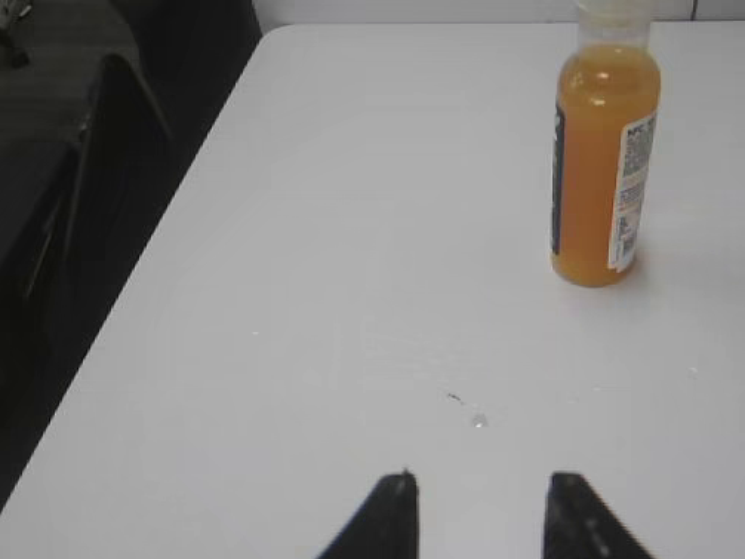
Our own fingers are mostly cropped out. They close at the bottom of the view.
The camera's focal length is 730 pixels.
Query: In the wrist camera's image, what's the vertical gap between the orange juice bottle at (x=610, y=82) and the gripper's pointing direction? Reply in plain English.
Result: 6.3 cm up in the tool frame.
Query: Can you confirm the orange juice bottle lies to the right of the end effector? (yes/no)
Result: Yes.
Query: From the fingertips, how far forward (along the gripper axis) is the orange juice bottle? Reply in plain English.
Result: Around 26.2 cm to go.
